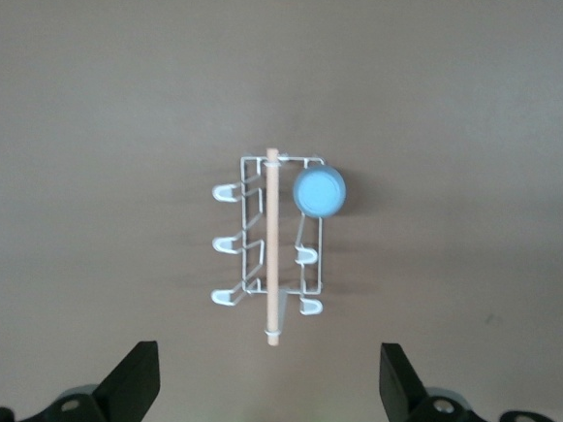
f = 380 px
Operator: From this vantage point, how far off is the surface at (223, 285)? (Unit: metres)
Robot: 0.662m
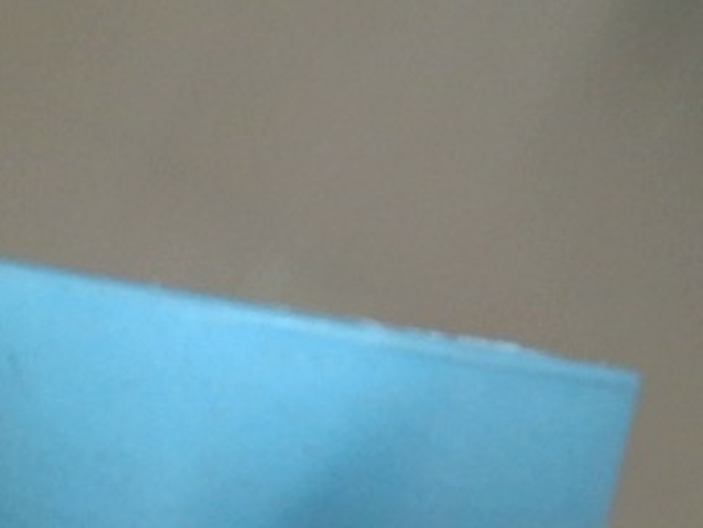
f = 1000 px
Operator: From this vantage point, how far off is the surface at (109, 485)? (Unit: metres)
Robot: 0.101m
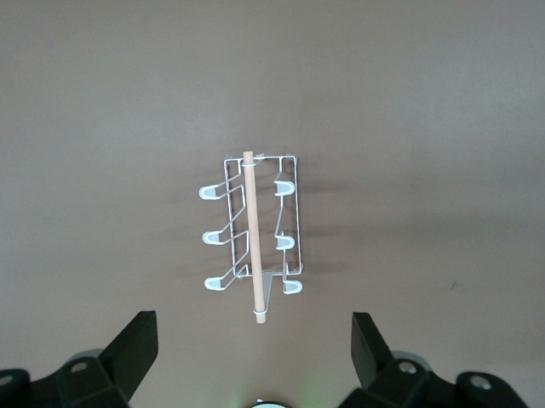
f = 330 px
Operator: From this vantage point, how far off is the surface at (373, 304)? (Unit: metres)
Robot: 0.656m
